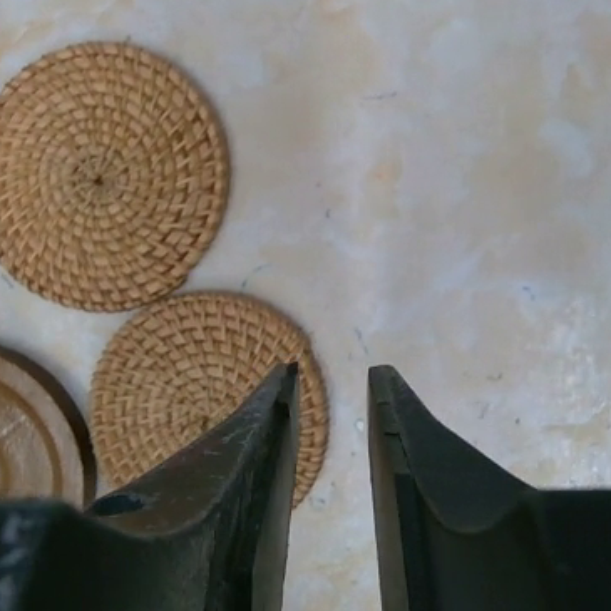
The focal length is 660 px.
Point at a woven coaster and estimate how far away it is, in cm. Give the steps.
Pixel: (102, 168)
Opposite edges: (40, 294), (158, 57)
Apparent span = sqrt((158 - 40)^2 + (294 - 57)^2) = 265 px
Actual span: about 10.6 cm
Distance = focal length * actual span / apparent span = 660 * 10.6 / 265 = 26.4 cm
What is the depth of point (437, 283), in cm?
25.4
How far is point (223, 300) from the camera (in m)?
0.257
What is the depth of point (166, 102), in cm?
25.6
